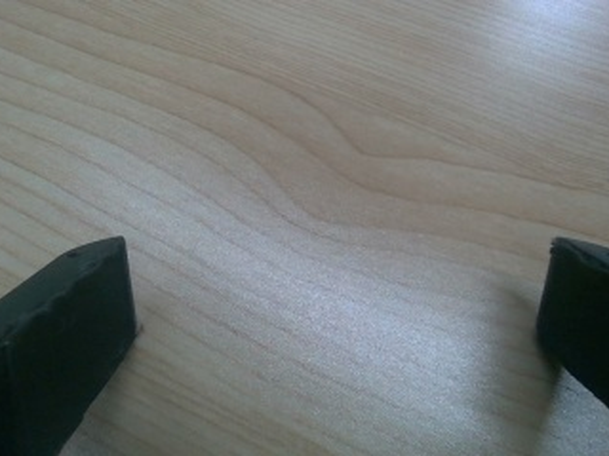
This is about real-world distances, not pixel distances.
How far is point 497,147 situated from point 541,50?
0.046m

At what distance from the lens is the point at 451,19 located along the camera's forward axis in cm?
14.5

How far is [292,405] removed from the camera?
3.56 inches

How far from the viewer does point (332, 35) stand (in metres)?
0.141

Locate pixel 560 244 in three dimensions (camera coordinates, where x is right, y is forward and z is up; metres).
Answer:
(0.049, 0.079, -0.003)

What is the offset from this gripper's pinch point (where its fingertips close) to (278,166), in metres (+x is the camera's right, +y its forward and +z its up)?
(-0.014, 0.005, 0.024)

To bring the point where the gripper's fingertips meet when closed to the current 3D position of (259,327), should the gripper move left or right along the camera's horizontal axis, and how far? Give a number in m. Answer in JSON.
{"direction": "left", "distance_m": 0.018}

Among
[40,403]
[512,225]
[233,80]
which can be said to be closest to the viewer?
[40,403]

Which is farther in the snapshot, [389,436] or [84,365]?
[389,436]

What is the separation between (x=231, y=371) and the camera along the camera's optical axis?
0.306 ft

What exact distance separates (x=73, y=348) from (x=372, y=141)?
9.1 cm

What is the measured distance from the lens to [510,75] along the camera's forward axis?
0.438 ft

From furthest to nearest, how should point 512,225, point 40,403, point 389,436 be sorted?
point 512,225
point 389,436
point 40,403

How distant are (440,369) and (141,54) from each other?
0.131m

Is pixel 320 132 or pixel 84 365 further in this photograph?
pixel 320 132

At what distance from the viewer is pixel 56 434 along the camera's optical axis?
0.201 ft

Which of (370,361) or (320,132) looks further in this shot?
(320,132)

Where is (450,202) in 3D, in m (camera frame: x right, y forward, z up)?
(0.039, 0.113, 0.007)

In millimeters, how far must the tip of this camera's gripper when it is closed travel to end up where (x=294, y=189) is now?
20

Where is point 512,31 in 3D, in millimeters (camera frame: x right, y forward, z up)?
(72, 142, 68)

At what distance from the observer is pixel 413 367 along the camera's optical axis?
9.4 cm

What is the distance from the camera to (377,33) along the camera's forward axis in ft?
0.464

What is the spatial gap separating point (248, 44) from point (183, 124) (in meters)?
0.038

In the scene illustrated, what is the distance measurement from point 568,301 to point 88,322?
0.280 feet

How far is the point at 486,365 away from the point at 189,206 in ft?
0.273

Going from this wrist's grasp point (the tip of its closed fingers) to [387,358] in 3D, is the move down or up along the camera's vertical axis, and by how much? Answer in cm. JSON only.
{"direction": "down", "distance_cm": 2.3}

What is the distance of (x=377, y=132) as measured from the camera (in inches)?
4.84
